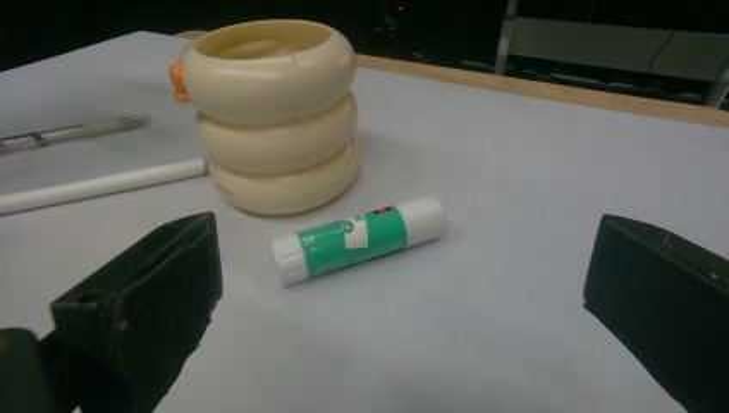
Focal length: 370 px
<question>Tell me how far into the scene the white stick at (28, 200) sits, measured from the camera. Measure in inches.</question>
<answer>Around 9.9 in.</answer>
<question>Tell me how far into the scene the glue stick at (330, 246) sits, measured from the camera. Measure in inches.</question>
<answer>Around 7.6 in.</answer>
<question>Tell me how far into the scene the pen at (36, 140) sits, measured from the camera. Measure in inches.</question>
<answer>Around 12.5 in.</answer>
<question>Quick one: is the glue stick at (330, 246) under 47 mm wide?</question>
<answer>Yep.</answer>
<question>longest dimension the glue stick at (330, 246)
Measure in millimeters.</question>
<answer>around 95 mm</answer>
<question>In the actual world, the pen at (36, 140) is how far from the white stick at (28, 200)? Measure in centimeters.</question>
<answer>About 9.9 cm.</answer>
